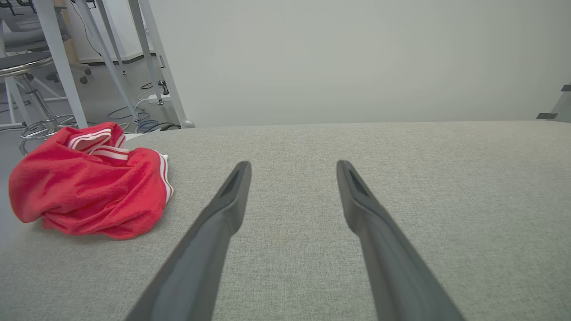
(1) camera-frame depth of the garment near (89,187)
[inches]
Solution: Around 8.7 inches
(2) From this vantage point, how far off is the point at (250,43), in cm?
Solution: Around 57.9 centimetres
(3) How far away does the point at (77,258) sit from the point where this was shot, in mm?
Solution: Around 225 millimetres
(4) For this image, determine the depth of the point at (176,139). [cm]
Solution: Around 42.6 centimetres
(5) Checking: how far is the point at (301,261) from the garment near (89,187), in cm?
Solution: Around 23.3 centimetres
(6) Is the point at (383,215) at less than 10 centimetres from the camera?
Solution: Yes
